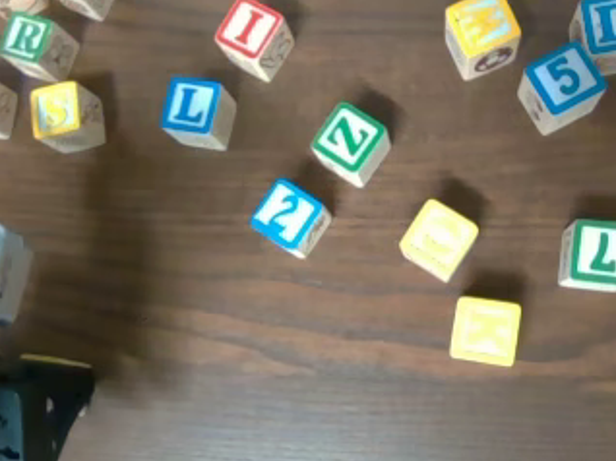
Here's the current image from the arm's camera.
Operator: gripper aperture needed for the yellow cube at pixel (x=483, y=336) in cm?
Robot: 3cm
Operator: I'd like to know the distance between the blue-framed cube at pixel (x=198, y=107) and the yellow cube at pixel (x=483, y=336). (Unit: cm)
Robot: 19cm
